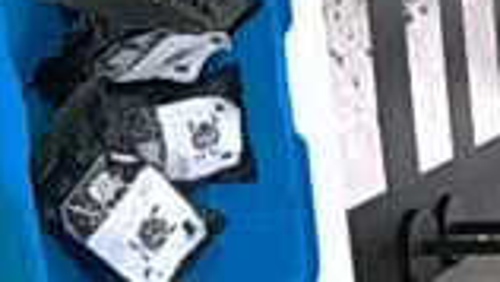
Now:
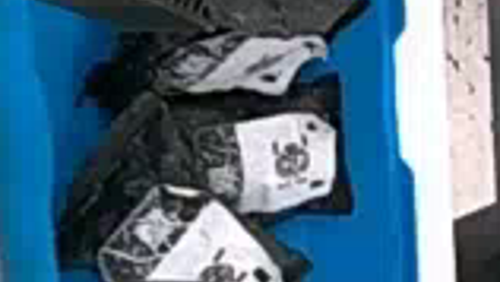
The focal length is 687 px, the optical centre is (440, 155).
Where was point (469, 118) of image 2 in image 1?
[356, 111]
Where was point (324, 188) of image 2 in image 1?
[232, 159]
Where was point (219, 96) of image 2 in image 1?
[139, 85]
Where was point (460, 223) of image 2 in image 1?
[353, 212]
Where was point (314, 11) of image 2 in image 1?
[218, 11]
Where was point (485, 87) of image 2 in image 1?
[369, 80]
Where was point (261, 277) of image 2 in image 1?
[188, 228]
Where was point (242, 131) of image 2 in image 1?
[162, 112]
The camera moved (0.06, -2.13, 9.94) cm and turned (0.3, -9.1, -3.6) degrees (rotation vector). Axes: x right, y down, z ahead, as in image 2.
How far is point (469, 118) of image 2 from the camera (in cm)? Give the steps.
Same point in image 1: (356, 111)
Lens distortion: small
Corrected for the turn = (356, 111) rotated by (-0.3, 9.1, 3.6) degrees = (468, 113)
Parallax in y = 113 - 118 = -5 px, too small to triangulate
Estimated depth: about 227.1 cm
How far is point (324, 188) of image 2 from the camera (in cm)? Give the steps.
Same point in image 1: (232, 159)
Lens distortion: small
Corrected for the turn = (232, 159) rotated by (-0.3, 9.1, 3.6) degrees = (347, 153)
Parallax in y = 153 - 188 = -35 px
Pixels from centre = 153 - 155 = -2 px
Depth = (focal length * move down - pixels from centre * move ahead) / parallax = (687 * (-2.13) - (-2) * 9.94) / (-35) = (-1463.31 - (-19.88)) / (-35) = -1443.43 / (-35) = 41.2 cm
